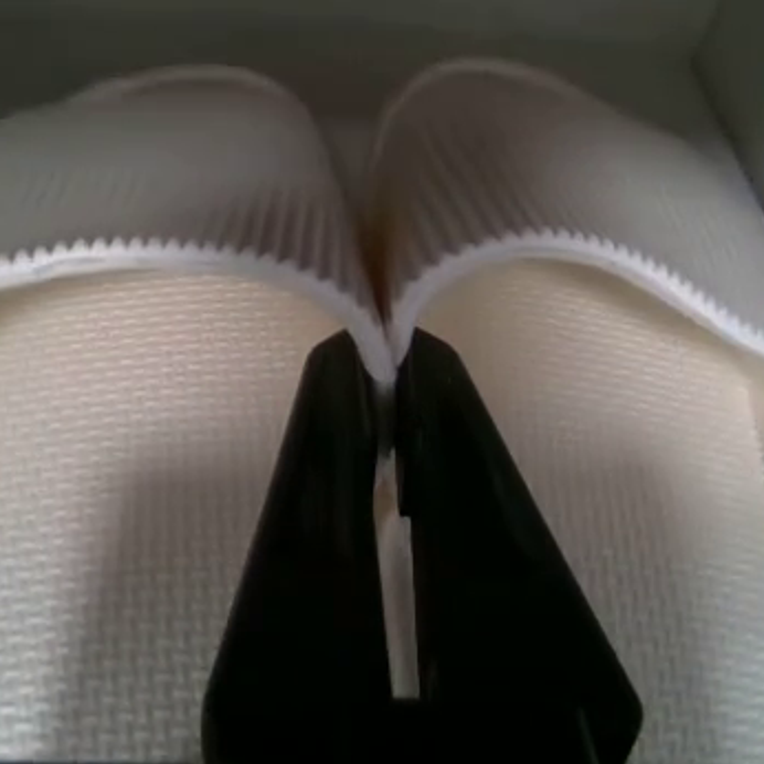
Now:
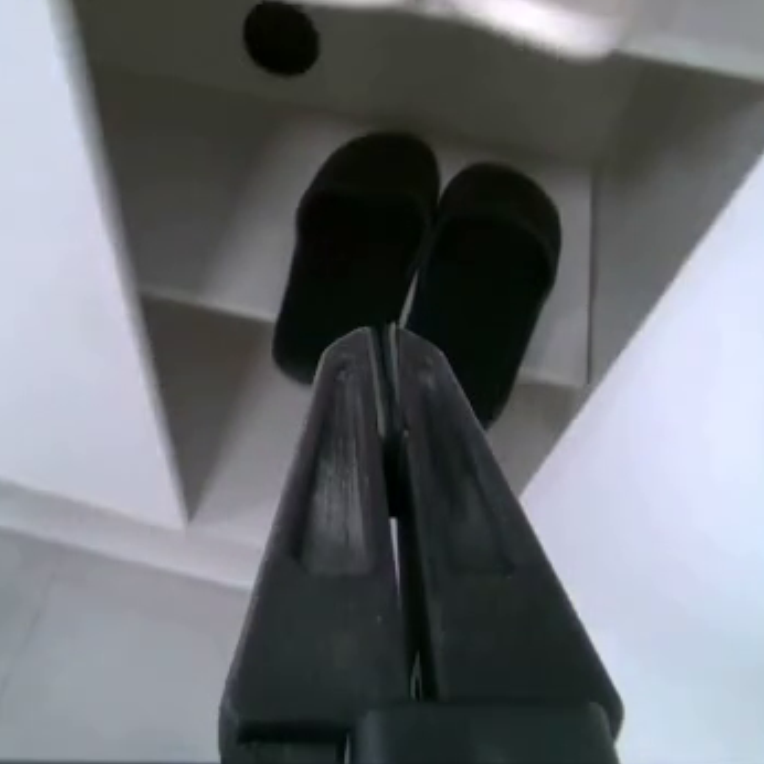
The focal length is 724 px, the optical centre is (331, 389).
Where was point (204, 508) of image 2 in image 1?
out of view
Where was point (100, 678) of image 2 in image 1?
out of view
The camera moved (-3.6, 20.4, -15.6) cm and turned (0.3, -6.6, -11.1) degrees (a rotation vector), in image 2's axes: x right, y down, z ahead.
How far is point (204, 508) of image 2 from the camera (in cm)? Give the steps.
In image 1: out of view, so can't triangulate
Depth ~ 70.6 cm
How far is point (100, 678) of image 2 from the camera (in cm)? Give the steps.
In image 1: out of view, so can't triangulate
Depth ~ 75.8 cm
